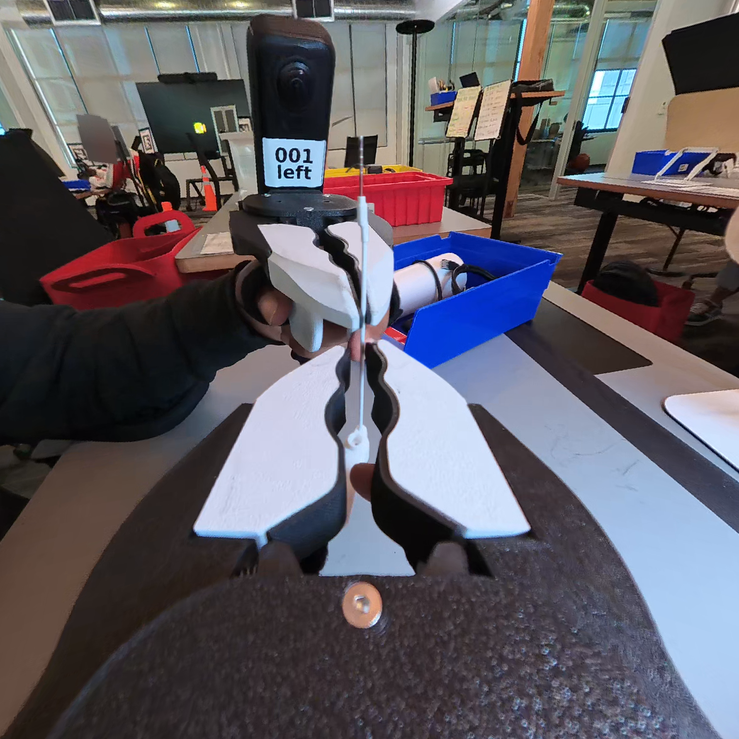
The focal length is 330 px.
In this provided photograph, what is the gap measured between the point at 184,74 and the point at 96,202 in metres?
2.658

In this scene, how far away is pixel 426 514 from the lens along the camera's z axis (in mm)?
66

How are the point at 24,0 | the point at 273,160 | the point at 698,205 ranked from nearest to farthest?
the point at 273,160 → the point at 698,205 → the point at 24,0

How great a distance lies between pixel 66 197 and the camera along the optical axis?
3.155 ft

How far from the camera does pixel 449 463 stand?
7.7cm

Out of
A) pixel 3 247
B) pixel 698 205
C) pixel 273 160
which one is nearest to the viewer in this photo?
pixel 273 160

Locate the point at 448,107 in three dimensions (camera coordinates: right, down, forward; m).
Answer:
(0.751, -2.514, 3.228)

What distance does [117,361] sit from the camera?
0.288 meters

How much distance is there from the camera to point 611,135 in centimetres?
487.0

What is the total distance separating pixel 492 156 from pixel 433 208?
104.26 inches

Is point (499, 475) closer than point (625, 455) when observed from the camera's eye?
Yes

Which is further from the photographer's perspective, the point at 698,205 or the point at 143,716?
the point at 698,205

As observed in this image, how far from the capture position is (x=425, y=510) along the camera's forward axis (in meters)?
0.067

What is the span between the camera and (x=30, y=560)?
0.822 feet

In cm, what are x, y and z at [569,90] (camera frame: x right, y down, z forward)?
(278.5, -389.0, 472.8)

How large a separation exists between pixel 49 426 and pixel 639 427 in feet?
1.886

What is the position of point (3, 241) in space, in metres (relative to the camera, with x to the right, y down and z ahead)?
(-0.829, -0.291, 0.739)

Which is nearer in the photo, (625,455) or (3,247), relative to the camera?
(625,455)

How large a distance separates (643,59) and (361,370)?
572.2 cm

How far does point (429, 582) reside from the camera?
52 mm

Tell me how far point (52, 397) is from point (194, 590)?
13.96 inches

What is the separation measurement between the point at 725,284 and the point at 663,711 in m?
2.692

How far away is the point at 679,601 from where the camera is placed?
0.219 metres
